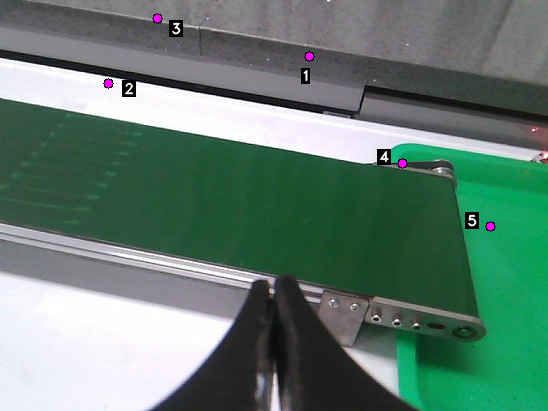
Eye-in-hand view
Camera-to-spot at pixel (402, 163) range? approximately 16.2 inches
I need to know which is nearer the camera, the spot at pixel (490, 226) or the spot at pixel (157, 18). the spot at pixel (490, 226)
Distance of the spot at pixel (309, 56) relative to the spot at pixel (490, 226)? approximately 11.1 inches
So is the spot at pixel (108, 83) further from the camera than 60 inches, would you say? no
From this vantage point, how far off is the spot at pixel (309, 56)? approximately 20.4 inches
